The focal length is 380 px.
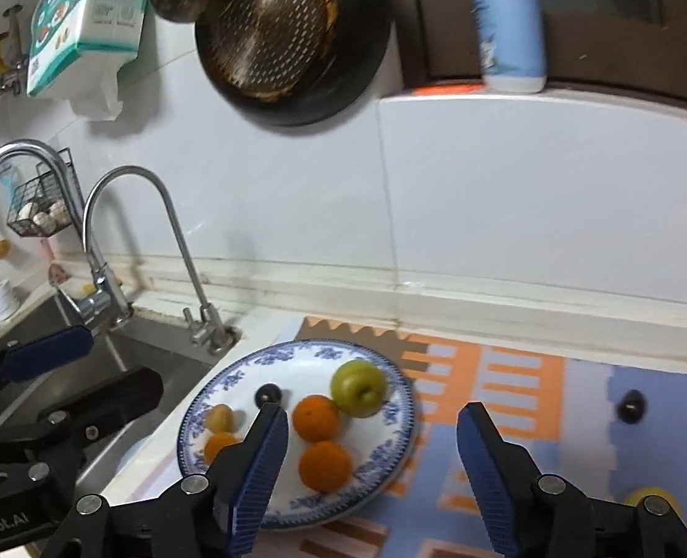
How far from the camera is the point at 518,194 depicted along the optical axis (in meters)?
0.320

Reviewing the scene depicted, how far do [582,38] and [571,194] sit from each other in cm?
17.0

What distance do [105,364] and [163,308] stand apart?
138 mm

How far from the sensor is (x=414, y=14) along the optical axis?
12.97 inches

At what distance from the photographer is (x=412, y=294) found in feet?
1.350

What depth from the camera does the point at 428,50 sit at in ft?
1.138

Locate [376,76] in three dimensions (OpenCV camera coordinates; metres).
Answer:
(0.028, -0.194, 0.327)

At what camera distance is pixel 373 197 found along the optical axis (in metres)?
0.390

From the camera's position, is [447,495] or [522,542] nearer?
[522,542]

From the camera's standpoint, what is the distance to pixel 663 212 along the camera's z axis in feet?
0.830

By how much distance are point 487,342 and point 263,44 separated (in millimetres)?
374

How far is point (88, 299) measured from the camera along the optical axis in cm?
54.7

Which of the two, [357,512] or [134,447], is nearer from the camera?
[357,512]

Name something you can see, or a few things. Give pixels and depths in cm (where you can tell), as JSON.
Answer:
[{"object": "green apple", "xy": [358, 387], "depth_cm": 30.4}, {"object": "yellow fruit", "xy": [637, 497]}, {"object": "blue-and-white plate", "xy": [220, 397], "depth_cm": 36.1}]

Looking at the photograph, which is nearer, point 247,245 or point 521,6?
point 521,6

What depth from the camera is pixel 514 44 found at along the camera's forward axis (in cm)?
25.9

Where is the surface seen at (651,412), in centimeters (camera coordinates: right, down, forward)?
(27.7, 11.6, 24.4)

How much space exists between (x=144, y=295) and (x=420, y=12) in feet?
2.061
